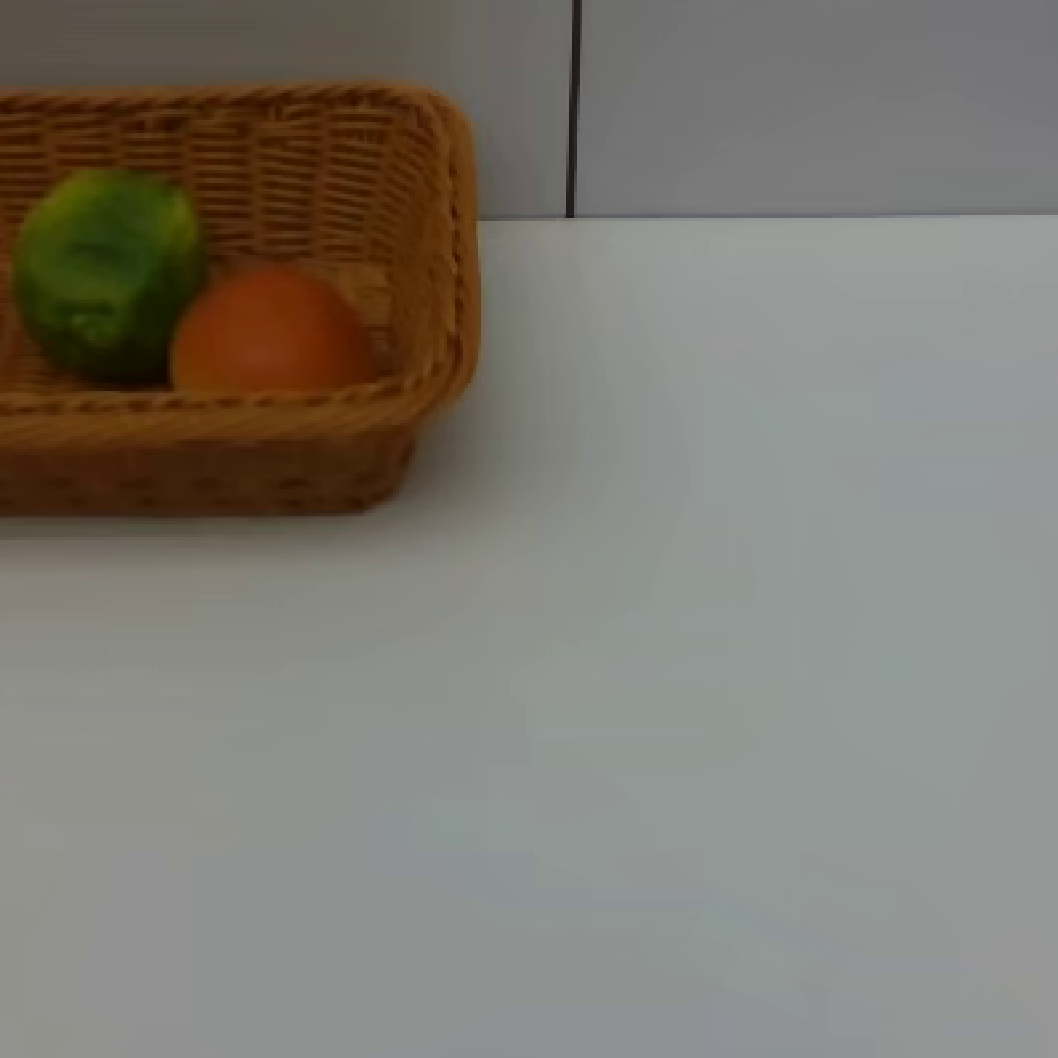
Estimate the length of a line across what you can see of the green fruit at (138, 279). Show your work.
True size ~ 6.4 cm
Opposite edges: (14, 279), (206, 279)
Size in pixels = 206 - 14 = 192 px
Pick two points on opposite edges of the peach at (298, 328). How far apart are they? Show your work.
True size ~ 6.3 cm
Opposite edges: (179, 328), (365, 328)
Size in pixels = 365 - 179 = 186 px
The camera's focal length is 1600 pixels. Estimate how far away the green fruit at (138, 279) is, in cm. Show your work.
Depth = focal length * true size / size in pixels = 1600 * 6.4 / 192 = 53.3 cm
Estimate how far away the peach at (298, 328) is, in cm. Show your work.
Depth = focal length * true size / size in pixels = 1600 * 6.3 / 186 = 54.2 cm
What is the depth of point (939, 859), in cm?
45.7
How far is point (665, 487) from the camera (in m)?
0.570
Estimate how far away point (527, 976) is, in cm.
43.1
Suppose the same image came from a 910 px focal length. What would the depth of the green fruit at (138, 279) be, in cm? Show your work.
Depth = focal length * true size / size in pixels = 910 * 6.4 / 192 = 30.3 cm
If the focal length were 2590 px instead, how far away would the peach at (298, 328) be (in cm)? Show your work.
Depth = focal length * true size / size in pixels = 2590 * 6.3 / 186 = 87.7 cm
